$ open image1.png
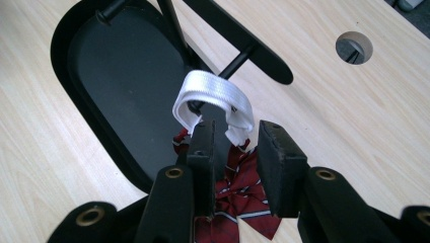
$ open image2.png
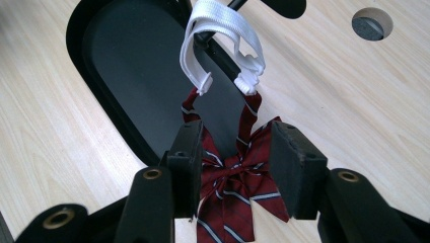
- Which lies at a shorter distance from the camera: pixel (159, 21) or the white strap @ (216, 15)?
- The white strap @ (216, 15).
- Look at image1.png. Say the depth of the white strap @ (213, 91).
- 0.101 metres.
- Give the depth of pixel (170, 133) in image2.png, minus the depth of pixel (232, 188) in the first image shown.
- 0.047 metres.
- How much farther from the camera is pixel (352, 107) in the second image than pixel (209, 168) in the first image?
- 0.187 metres.
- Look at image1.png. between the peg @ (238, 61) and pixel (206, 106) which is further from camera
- Pixel (206, 106).
